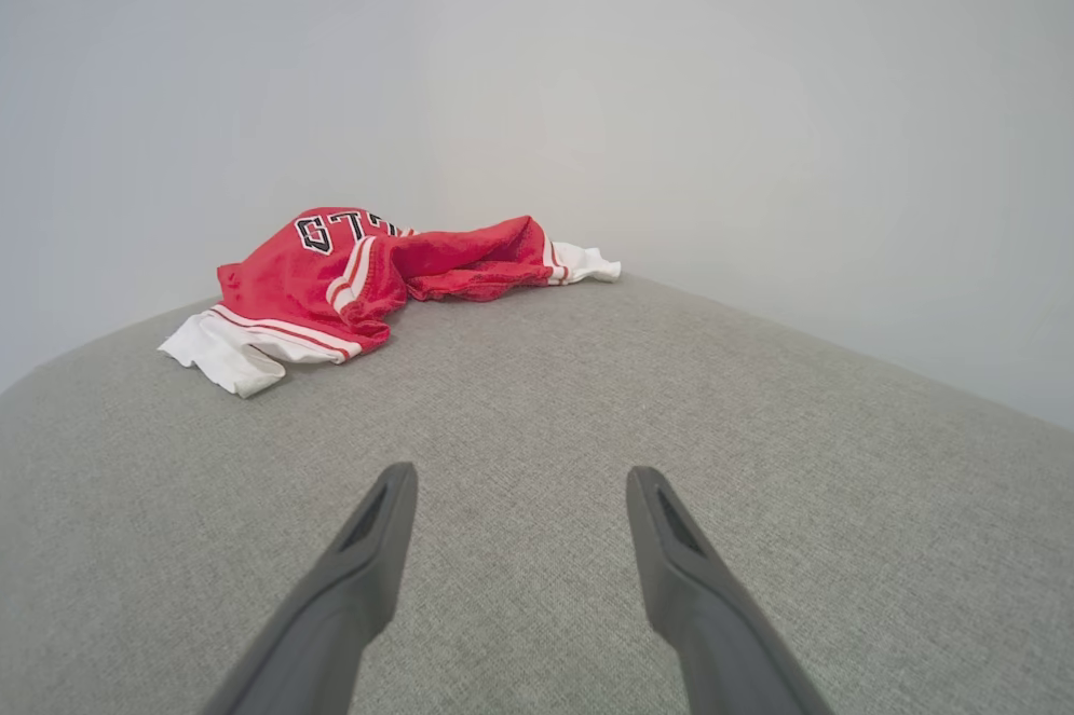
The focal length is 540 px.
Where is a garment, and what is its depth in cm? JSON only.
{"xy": [283, 321], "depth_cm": 39.4}
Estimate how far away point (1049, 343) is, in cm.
41.5
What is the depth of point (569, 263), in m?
0.462
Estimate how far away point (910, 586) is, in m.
0.189
